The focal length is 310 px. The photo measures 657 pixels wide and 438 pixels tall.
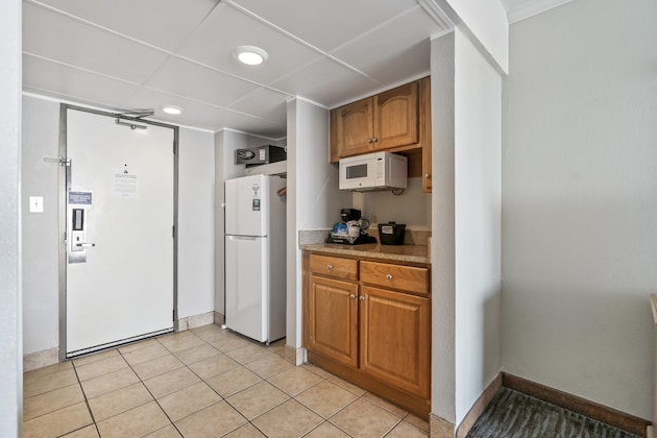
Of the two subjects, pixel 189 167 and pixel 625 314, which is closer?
pixel 625 314

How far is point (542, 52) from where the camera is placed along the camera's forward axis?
202 centimetres

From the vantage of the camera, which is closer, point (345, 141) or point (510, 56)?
point (510, 56)

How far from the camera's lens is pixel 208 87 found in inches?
94.3

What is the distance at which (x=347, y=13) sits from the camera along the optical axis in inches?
61.2

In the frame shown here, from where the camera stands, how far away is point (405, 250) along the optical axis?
219 centimetres

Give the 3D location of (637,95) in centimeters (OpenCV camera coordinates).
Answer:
(170, -68, 171)

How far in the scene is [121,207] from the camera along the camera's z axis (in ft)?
9.64

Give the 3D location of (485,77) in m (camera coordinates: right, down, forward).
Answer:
(0.99, -0.90, 1.96)

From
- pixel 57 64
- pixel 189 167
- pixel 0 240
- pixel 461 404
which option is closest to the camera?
pixel 0 240

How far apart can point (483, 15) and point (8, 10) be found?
210 cm

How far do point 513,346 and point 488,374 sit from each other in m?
0.30

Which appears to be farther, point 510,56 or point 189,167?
point 189,167

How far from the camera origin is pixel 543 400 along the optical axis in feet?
6.62

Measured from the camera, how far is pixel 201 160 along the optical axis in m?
3.51

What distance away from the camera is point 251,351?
9.22 feet

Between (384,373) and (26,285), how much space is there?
9.38 feet

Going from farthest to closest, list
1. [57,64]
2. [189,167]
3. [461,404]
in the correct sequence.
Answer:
[189,167], [57,64], [461,404]

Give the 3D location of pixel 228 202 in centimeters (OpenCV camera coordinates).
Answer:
(-107, -17, 333)

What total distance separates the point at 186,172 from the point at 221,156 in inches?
16.4

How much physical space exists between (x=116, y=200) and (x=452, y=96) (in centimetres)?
297

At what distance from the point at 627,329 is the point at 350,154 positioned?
2.09 meters

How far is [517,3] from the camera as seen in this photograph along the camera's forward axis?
202cm
